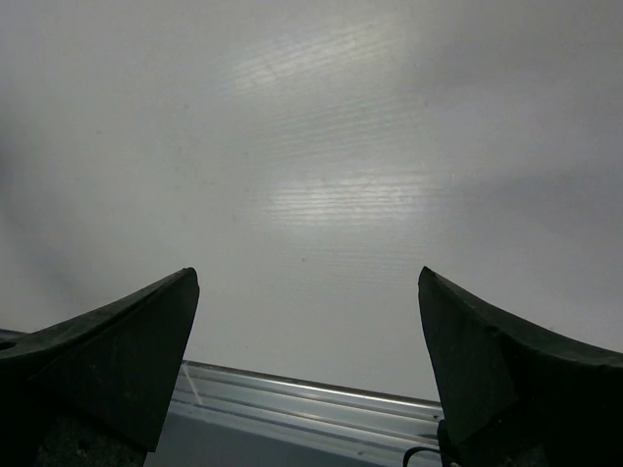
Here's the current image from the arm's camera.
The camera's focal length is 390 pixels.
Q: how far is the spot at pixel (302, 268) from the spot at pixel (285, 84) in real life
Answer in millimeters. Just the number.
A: 150
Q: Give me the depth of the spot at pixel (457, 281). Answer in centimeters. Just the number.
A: 27.7
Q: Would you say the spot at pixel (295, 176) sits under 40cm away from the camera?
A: Yes
